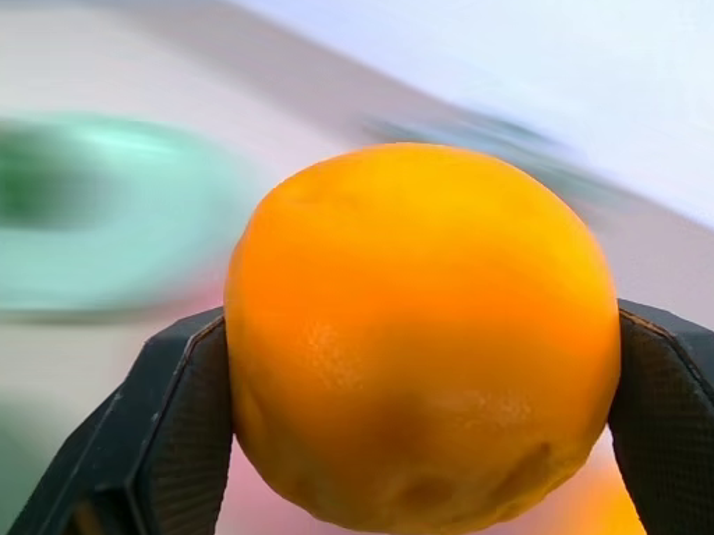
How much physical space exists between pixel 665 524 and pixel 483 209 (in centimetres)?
4.8

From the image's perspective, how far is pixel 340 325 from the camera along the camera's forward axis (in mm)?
71

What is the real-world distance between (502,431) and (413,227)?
29mm

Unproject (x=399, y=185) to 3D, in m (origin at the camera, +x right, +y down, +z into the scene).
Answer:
(0.006, -0.012, 0.080)

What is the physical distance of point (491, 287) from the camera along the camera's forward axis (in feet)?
0.235

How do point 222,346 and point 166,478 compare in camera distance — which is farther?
point 222,346

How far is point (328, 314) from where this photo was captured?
2.81 inches

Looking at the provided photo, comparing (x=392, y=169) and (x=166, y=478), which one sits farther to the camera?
(x=392, y=169)

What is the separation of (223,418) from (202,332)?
1.3cm

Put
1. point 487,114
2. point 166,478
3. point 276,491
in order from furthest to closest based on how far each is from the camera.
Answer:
point 487,114 → point 276,491 → point 166,478

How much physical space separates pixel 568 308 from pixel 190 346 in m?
0.052

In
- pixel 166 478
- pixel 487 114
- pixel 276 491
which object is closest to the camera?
pixel 166 478

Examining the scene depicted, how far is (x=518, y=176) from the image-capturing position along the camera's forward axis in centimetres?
8.6

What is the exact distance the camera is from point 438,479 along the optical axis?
7.2 centimetres

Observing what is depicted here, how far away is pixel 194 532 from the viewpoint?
68 mm

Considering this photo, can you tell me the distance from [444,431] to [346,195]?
0.035 m

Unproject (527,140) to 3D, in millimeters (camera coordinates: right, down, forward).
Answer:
(171, -128, 551)

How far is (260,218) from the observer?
0.085 m

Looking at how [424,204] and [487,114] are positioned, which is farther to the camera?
[487,114]

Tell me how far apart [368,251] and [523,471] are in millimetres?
37

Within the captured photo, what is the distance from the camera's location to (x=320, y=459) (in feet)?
0.238

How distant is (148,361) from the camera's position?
0.236ft

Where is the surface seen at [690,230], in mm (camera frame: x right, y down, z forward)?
(287, -32, 470)
